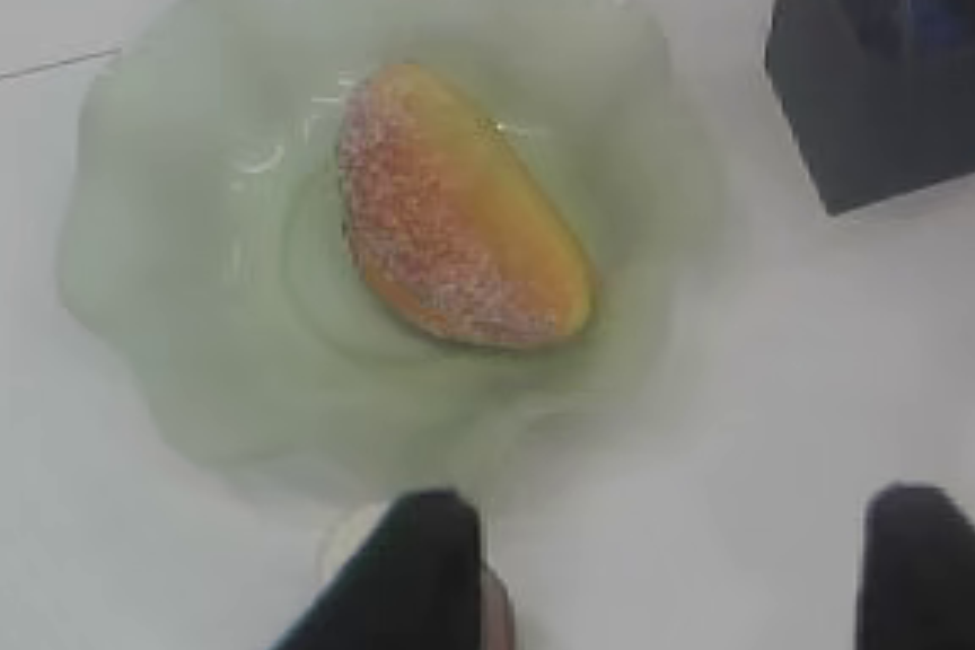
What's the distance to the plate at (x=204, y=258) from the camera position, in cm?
58.9 cm
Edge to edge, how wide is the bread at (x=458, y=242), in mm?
66 mm
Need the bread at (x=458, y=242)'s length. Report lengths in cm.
10.7 cm
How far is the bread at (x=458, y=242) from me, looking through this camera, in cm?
54.3 cm
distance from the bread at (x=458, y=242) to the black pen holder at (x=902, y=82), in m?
0.153 m
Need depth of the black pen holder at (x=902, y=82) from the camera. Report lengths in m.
0.538 m
